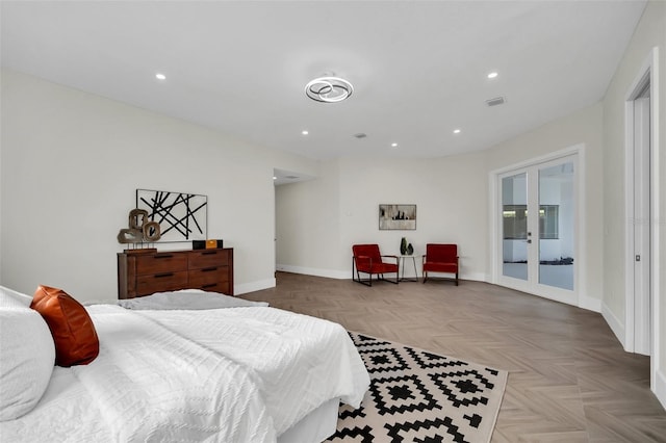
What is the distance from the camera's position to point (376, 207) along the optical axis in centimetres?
684

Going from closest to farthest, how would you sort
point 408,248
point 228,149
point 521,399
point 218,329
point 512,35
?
point 218,329, point 521,399, point 512,35, point 228,149, point 408,248

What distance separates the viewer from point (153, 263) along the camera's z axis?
3.69 metres

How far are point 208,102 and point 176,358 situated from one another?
348 centimetres

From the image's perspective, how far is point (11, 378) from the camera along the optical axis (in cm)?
90

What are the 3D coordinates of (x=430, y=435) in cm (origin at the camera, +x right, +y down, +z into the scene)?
(56, 123, 166)

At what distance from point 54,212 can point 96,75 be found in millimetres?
1582

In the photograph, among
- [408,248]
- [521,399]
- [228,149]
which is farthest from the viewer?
[408,248]

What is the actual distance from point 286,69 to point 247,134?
2334mm

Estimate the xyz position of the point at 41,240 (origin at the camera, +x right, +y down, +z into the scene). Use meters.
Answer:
(-3.18, 0.21, 3.15)

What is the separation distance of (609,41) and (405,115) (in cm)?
220

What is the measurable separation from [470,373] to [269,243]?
4188mm

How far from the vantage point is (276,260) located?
26.7 feet

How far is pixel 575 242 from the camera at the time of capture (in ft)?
14.3

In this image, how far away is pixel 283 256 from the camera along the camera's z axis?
26.0ft

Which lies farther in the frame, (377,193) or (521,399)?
(377,193)

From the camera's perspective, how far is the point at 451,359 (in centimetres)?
261

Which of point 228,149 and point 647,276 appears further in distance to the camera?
point 228,149

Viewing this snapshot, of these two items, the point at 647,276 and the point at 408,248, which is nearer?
the point at 647,276

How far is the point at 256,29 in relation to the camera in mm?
2432

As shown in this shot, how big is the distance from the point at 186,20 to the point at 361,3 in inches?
55.0

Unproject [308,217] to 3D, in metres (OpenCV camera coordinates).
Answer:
(-0.62, -0.09, 7.33)

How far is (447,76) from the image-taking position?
3154 millimetres
